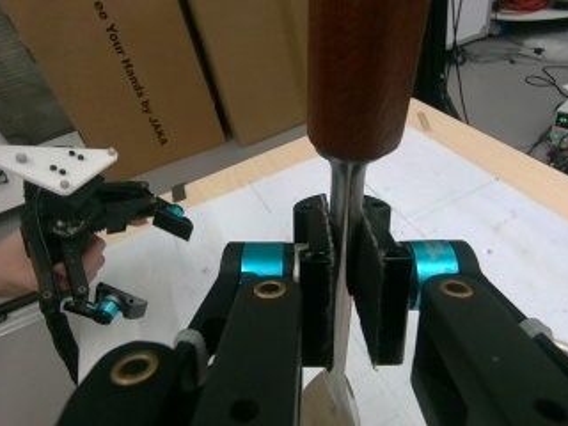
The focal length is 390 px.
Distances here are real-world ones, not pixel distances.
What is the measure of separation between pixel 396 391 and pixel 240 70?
66.74 inches

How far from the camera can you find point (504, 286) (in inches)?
13.60

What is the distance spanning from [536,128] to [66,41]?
1.987 m

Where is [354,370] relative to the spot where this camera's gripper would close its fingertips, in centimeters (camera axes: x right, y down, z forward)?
(4.5, 12.5, 20.8)

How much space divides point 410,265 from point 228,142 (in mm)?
2034

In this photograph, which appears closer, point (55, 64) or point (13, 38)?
point (55, 64)

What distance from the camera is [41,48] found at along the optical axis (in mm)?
1539

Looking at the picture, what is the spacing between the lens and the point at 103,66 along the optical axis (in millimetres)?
1653

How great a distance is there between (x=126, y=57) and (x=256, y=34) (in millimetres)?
565

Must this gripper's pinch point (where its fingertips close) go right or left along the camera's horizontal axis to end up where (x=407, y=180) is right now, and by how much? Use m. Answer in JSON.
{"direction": "right", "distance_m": 0.146}

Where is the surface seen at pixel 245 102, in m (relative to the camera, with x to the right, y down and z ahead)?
(-0.181, -0.534, 1.862)

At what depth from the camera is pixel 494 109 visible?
5.910ft

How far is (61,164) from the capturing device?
0.284 meters

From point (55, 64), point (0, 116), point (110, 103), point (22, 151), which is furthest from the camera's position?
point (0, 116)

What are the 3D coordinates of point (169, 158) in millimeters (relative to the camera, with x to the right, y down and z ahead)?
(-580, -276, 1987)

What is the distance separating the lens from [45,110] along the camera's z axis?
7.796 ft

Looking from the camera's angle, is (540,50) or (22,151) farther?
(540,50)

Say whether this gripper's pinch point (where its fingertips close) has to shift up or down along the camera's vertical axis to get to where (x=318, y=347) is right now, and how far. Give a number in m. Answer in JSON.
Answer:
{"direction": "down", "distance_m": 0.022}

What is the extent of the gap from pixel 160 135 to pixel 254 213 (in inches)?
61.23

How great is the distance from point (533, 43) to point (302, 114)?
1.511 meters

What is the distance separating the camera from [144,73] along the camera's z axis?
5.662 feet

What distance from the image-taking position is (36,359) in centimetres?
125.4

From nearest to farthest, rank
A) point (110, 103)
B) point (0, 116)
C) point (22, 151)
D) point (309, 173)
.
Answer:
point (22, 151)
point (309, 173)
point (110, 103)
point (0, 116)

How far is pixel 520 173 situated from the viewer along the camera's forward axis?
482 millimetres

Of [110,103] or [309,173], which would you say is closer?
[309,173]

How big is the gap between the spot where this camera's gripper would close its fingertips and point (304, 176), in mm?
439

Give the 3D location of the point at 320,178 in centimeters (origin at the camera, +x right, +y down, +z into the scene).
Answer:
(5.1, -4.8, 53.4)
